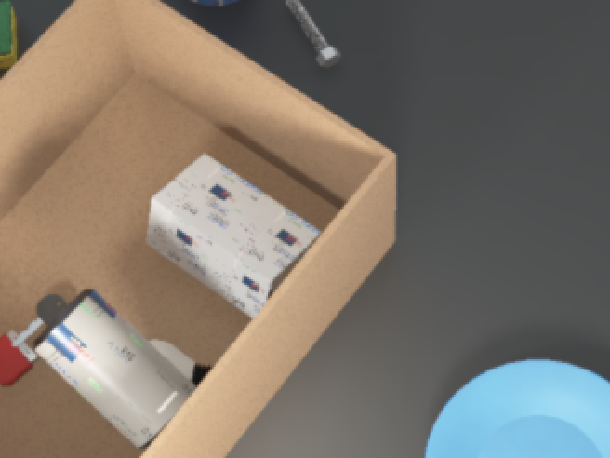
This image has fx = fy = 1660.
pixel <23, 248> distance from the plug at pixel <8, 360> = 0.11 m
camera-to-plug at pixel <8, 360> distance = 1.42 m
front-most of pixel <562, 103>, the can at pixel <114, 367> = The can at pixel <114, 367>
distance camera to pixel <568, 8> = 1.55 m
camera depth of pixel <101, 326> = 1.30 m
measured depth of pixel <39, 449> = 1.40 m
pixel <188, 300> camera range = 1.45 m
